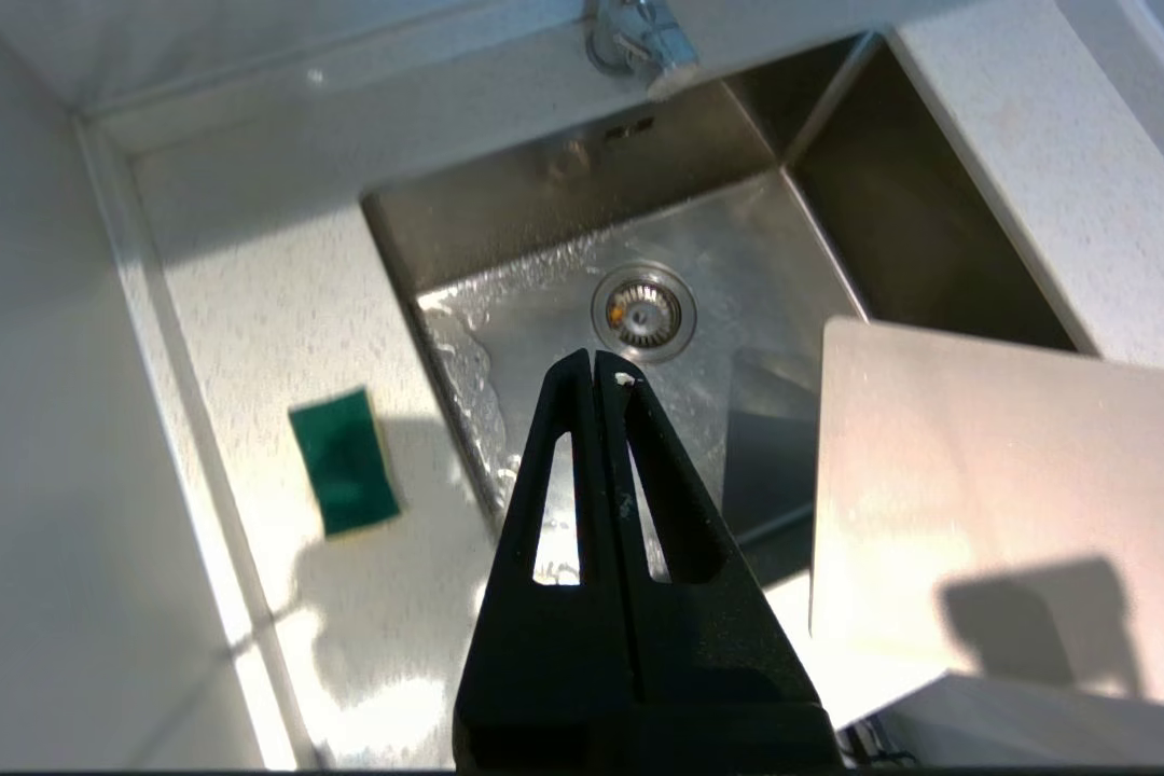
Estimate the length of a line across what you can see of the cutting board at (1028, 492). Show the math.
Physical span ~ 24.7 cm
Edges: (1000, 674), (1050, 352)
Span in pixels = sqrt((1050 - 1000)**2 + (674 - 352)**2) = 326 px
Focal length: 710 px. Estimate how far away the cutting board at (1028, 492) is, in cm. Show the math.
Depth = focal length * physical span / span in pixels = 710 * 24.7 / 326 = 53.8 cm
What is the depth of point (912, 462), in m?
0.51
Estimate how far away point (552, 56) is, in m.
0.60
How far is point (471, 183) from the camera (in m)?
0.61
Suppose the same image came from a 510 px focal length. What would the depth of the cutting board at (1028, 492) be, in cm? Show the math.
Depth = focal length * physical span / span in pixels = 510 * 24.7 / 326 = 38.6 cm
